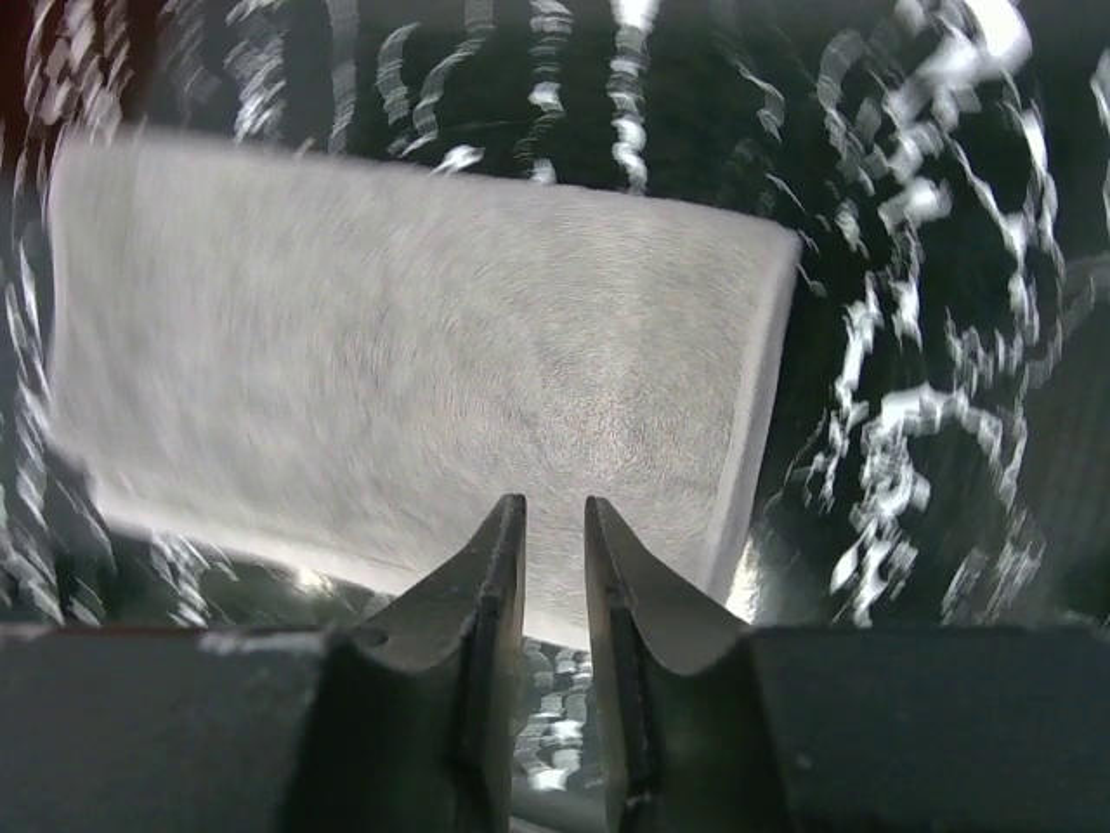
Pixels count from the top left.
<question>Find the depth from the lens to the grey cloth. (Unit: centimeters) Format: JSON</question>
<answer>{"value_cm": 31.9}</answer>
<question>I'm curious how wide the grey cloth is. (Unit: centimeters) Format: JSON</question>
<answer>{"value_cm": 19.9}</answer>
